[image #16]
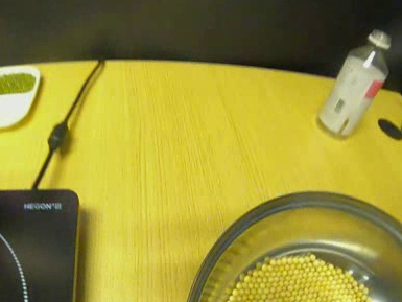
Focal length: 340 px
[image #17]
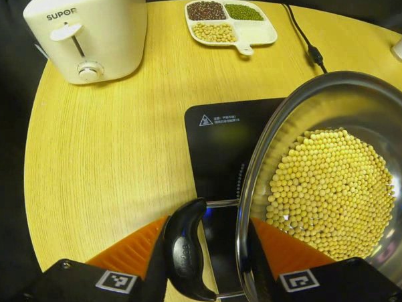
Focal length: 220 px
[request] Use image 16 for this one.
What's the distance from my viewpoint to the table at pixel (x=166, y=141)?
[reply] Looking through the camera, the table at pixel (x=166, y=141) is about 0.395 m away.
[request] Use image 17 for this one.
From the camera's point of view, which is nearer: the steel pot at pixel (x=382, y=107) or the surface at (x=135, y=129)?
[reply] Weighing the steel pot at pixel (x=382, y=107) against the surface at (x=135, y=129) for camera distance, the nearer is the steel pot at pixel (x=382, y=107).
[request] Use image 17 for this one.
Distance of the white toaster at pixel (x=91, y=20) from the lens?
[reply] The distance between the lens and the white toaster at pixel (x=91, y=20) is 0.172 m.
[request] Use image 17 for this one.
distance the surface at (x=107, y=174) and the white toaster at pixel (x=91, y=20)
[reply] The distance of the surface at (x=107, y=174) from the white toaster at pixel (x=91, y=20) is about 0.211 m.
